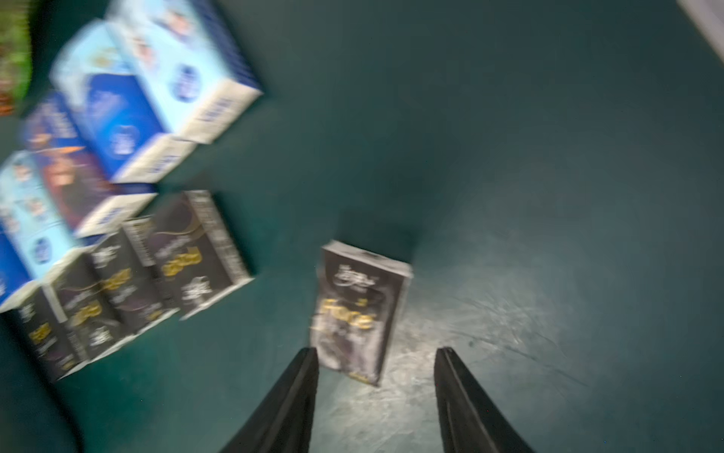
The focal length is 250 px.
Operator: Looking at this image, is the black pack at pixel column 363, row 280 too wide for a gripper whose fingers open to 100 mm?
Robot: no
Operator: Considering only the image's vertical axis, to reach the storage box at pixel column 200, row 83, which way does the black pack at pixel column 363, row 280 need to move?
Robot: up
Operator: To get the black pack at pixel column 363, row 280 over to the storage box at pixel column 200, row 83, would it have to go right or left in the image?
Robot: left
